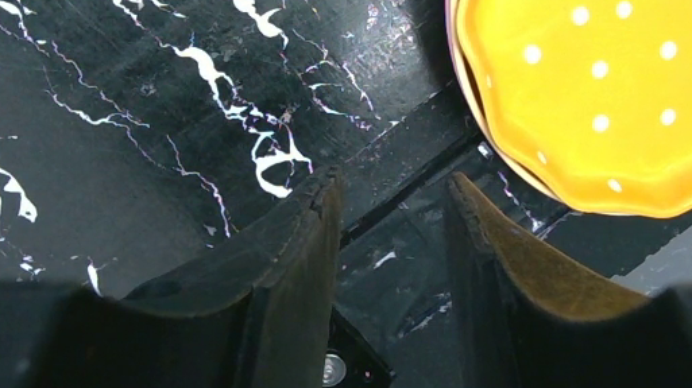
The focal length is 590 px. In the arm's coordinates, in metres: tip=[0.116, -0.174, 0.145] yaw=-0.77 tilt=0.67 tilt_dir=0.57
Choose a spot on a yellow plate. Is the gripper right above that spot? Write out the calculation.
Yellow plate: pixel (657, 6)
Spot straight below the gripper: (342, 85)
Error right in the image ≈ 0.139 m
Error up in the image ≈ 0.039 m
Image right, in the arm's axes = (cos(yaw), sin(yaw)) = (cos(-0.77), sin(-0.77)) = (0.718, -0.696)
Image up, in the arm's axes = (-sin(yaw), cos(yaw)) = (0.696, 0.718)
Move = error right · image right + error up · image up = 0.139 · (0.718, -0.696) + 0.039 · (0.696, 0.718) = (0.127, -0.069) m
Goal = tip + move = (0.116, -0.174) + (0.127, -0.069) = (0.243, -0.243) m
Length of the move = √(0.127² + (-0.069)²) = 0.145 m
Lined up (within 0.02 m)? 0.145 ≥ 0.02, so no
